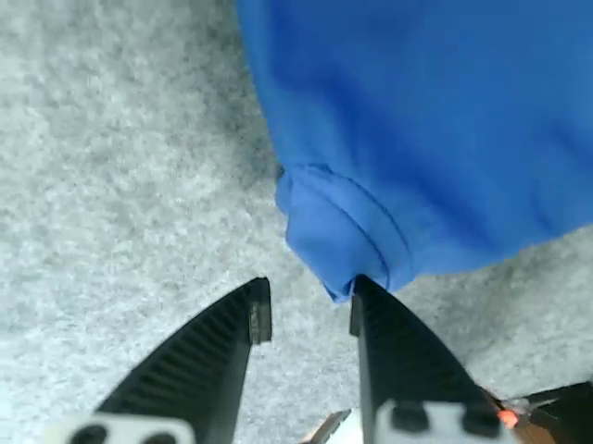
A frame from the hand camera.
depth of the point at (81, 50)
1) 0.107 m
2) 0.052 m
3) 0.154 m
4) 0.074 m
1
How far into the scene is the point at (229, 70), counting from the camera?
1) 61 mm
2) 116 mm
2
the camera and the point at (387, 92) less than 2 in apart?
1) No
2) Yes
1
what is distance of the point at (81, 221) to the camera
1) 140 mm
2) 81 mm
1
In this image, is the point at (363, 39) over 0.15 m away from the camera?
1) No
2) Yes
1
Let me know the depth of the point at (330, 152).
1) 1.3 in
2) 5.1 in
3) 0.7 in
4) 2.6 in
2
